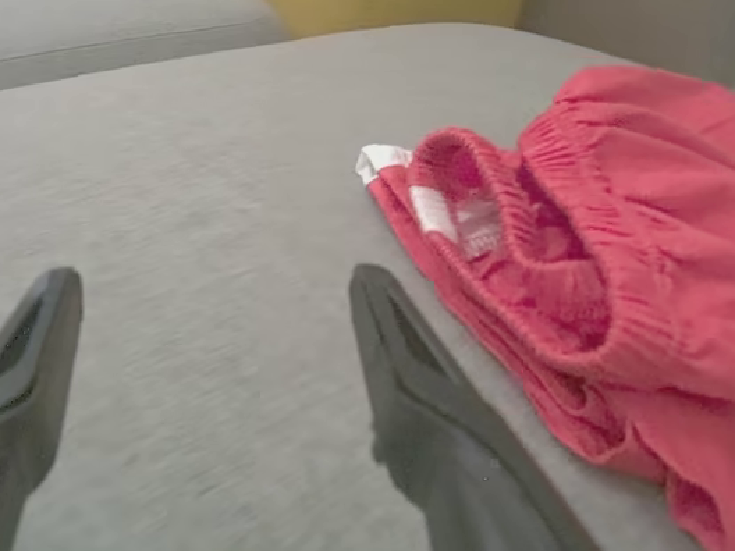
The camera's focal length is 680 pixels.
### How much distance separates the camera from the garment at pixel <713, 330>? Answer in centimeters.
18.2 centimeters

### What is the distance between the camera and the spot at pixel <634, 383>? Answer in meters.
0.181 meters

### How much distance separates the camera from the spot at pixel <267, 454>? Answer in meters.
0.159 meters

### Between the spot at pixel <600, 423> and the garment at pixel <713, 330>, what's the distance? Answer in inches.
1.3 inches

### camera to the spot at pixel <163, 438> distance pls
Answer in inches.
6.1 inches

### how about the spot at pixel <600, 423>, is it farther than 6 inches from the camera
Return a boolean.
true

